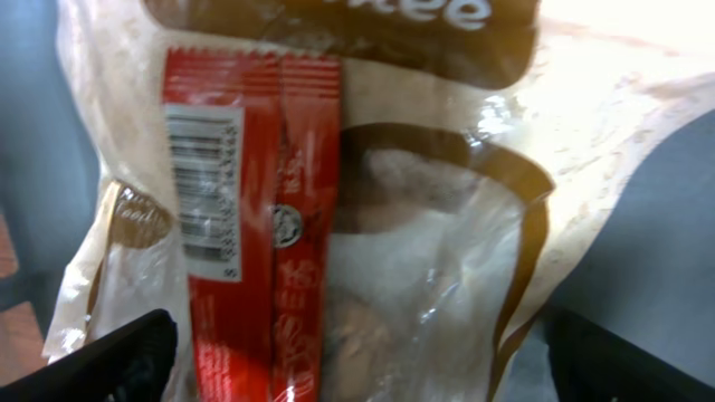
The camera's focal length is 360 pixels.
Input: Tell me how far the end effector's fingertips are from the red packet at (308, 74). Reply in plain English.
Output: About 64 mm.
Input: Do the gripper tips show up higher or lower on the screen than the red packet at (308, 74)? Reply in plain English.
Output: In the 2D image, the gripper tips appear lower than the red packet at (308, 74).
